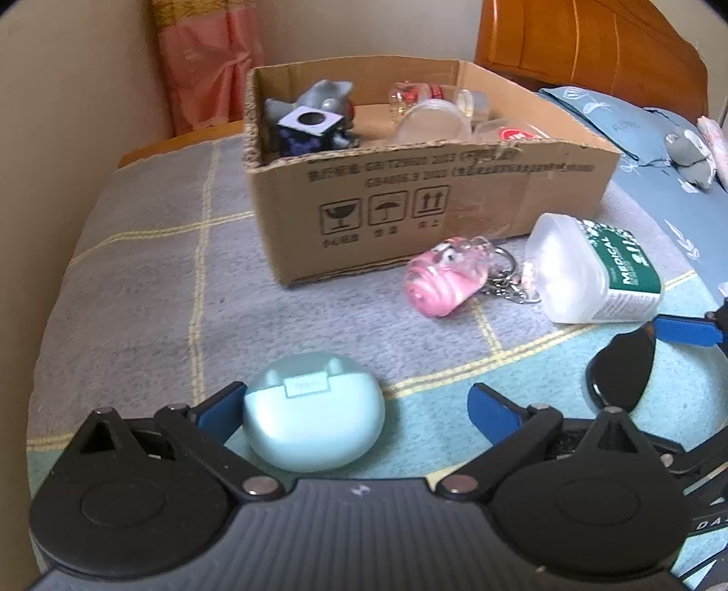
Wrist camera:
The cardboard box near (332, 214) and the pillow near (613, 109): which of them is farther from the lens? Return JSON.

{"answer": "pillow"}

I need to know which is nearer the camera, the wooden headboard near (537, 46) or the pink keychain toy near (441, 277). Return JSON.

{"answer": "pink keychain toy"}

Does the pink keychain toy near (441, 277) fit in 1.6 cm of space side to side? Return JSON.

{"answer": false}

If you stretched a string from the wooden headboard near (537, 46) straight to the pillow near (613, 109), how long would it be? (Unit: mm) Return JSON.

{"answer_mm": 316}

